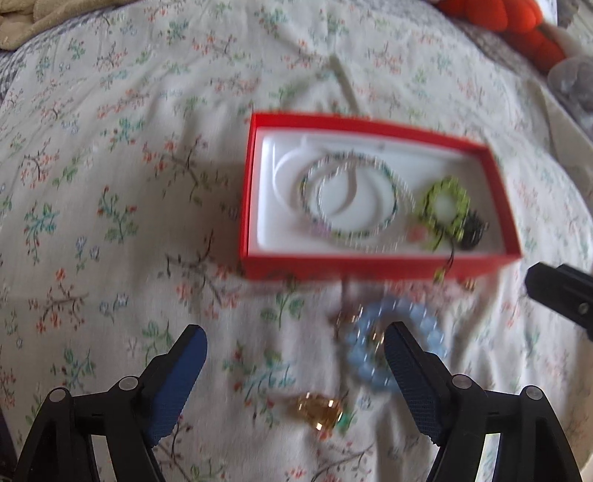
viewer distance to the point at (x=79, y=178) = 6.7 inches
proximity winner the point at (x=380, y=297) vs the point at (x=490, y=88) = the point at (x=380, y=297)
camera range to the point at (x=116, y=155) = 7.2 inches
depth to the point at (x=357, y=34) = 10.9 inches
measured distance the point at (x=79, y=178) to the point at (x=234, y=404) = 8.4 inches
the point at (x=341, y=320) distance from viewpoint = 6.8 inches
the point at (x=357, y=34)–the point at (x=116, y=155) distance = 13.1 inches
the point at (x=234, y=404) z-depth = 5.7 inches
